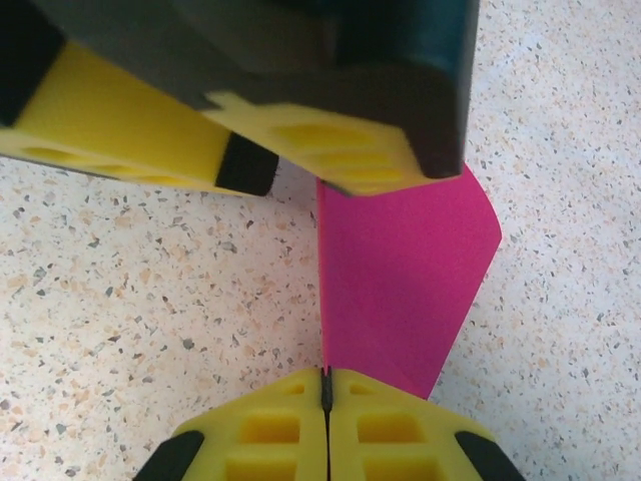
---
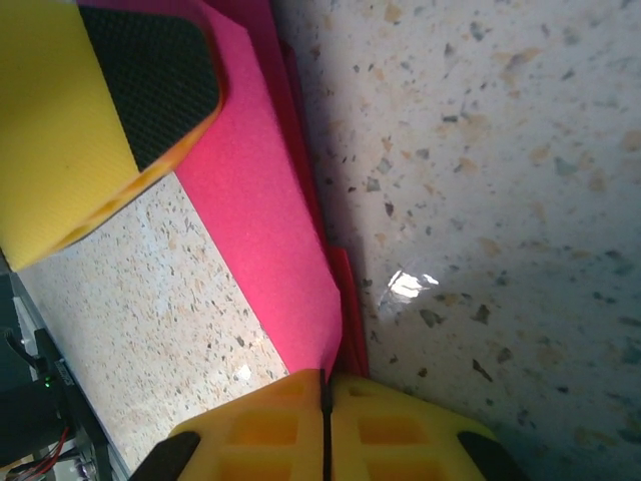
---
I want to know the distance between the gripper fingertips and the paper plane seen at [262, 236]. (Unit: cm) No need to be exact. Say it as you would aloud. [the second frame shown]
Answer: Four centimetres.
